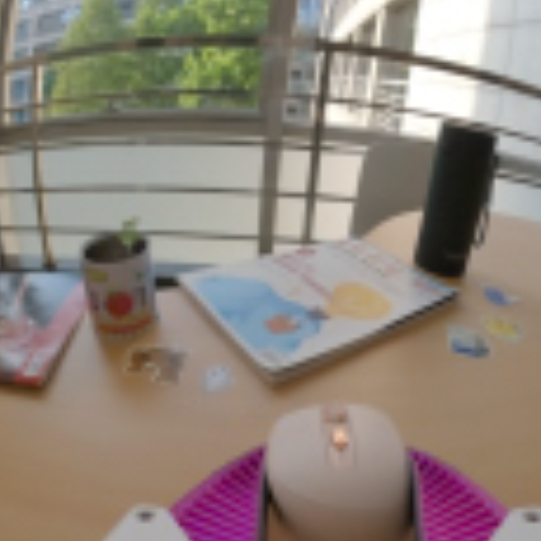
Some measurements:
From the camera, how far is the point at 308,21? A rough figure will do. Tell me briefly.
In this image, the depth of the point at 308,21 is roughly 1.5 m.
Give me the range from the camera to the point at 289,2. A rough figure will do. Tell me briefly.
The point at 289,2 sits 1.4 m from the camera.
From the camera, how far is the point at 453,312? A rough figure will do. Tell me briefly.
Seen from the camera, the point at 453,312 lies at a depth of 0.5 m.
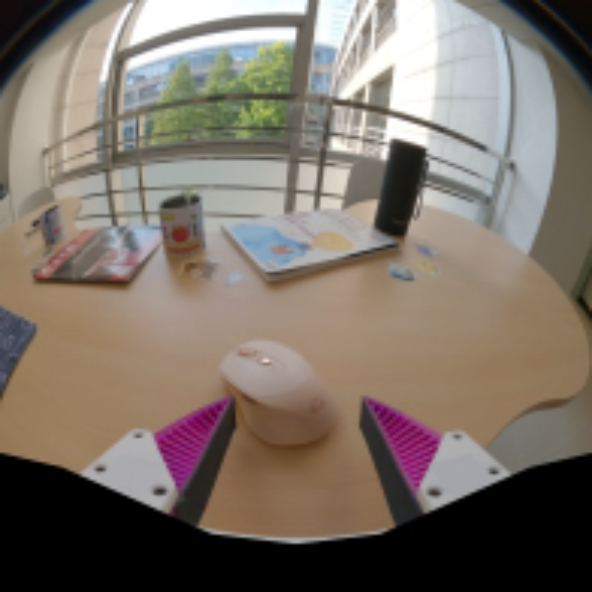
From the camera, how far is the point at 321,197? A rough figure will do. Tell me briefly.
In this image, the depth of the point at 321,197 is roughly 1.6 m.
From the camera, how far is the point at 101,200? A rough figure will do. Tell me briefly.
Seen from the camera, the point at 101,200 lies at a depth of 1.8 m.
